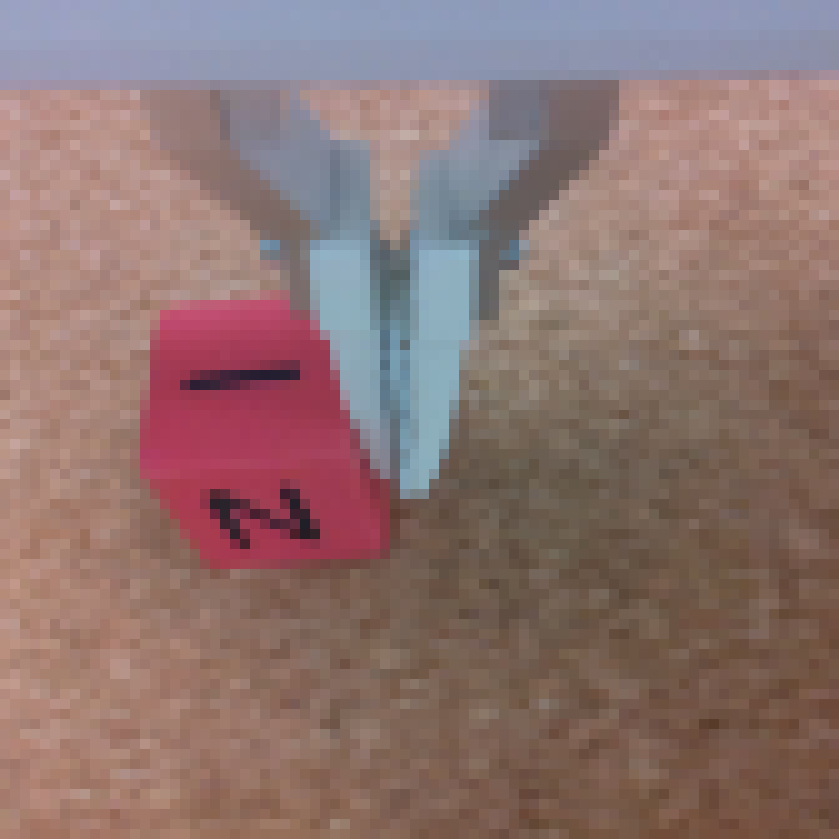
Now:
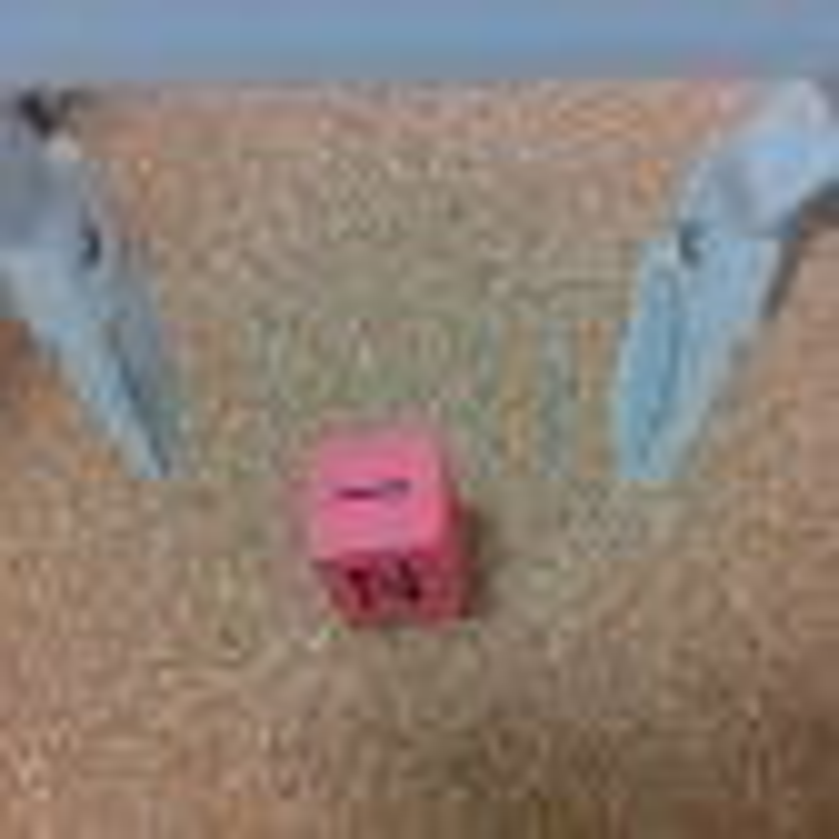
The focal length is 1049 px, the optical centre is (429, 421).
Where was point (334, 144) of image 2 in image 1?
out of view
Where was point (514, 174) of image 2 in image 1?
out of view
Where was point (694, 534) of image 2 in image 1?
[49, 461]
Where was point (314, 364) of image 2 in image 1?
out of view
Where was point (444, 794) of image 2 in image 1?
out of view
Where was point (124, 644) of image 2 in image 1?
out of view
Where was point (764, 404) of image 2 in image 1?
[137, 283]
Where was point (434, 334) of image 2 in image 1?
out of view
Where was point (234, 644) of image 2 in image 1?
out of view
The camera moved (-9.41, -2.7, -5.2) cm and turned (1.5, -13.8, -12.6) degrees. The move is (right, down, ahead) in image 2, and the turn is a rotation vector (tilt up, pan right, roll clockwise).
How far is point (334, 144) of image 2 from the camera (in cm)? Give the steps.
Same point in image 1: out of view, so can't triangulate
Depth by eye ≈ 40.1 cm
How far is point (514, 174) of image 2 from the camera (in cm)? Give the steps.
Same point in image 1: out of view, so can't triangulate
Depth by eye ≈ 37.3 cm
